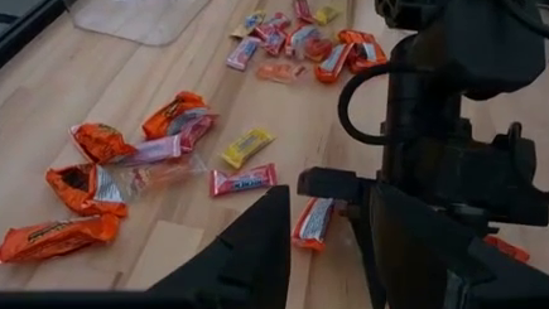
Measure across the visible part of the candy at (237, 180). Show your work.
Real size ~ 5.9 cm
Edge pixels: (211, 183), (275, 176)
Size in pixels = sqrt((275 - 211)**2 + (183 - 176)**2) = 64 px
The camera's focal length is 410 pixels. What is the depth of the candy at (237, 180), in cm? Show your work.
Depth = focal length * real size / size in pixels = 410 * 5.9 / 64 = 37.8 cm
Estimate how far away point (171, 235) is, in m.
0.34
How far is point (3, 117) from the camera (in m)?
0.41
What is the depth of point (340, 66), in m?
0.49
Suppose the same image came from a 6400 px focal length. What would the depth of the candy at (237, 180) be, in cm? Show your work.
Depth = focal length * real size / size in pixels = 6400 * 5.9 / 64 = 590.0 cm
